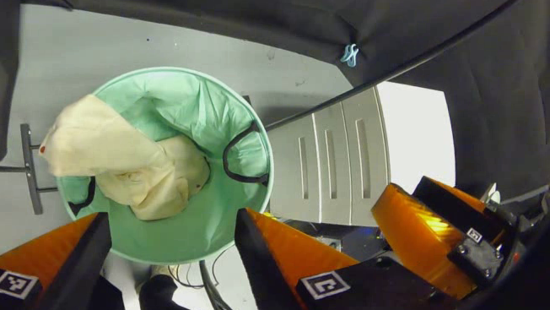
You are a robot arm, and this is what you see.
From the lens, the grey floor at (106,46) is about 82.7cm away.
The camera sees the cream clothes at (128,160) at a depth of 51.4cm.
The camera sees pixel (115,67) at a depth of 84.8cm.
